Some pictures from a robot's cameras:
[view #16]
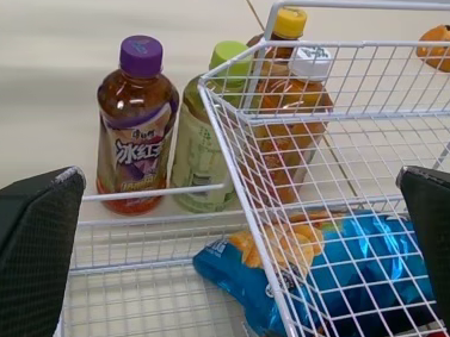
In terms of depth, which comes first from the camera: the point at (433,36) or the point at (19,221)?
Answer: The point at (19,221)
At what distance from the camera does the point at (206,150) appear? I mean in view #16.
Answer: Roughly 36.7 cm
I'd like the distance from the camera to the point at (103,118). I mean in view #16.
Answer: Roughly 34.9 cm
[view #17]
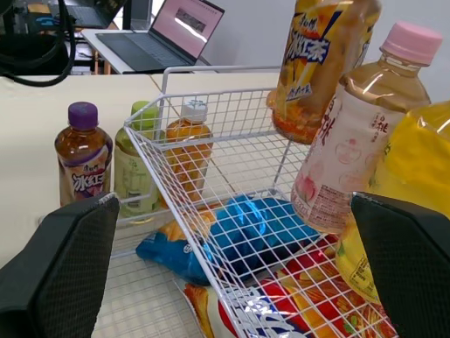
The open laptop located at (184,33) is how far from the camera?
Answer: Roughly 125.2 cm
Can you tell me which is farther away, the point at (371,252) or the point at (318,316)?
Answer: The point at (318,316)
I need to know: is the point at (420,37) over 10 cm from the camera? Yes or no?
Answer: Yes
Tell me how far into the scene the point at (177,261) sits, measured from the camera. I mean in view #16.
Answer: Roughly 38.1 cm
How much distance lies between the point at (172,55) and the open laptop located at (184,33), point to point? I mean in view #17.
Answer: Roughly 10.1 cm
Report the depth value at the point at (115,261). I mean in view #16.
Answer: Roughly 37.4 cm
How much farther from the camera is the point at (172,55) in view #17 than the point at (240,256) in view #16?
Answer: 90.4 cm
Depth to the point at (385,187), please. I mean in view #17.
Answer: Roughly 20.6 cm
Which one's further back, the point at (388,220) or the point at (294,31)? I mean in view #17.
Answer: The point at (294,31)
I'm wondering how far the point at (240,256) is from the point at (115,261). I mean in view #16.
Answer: Roughly 11.1 cm
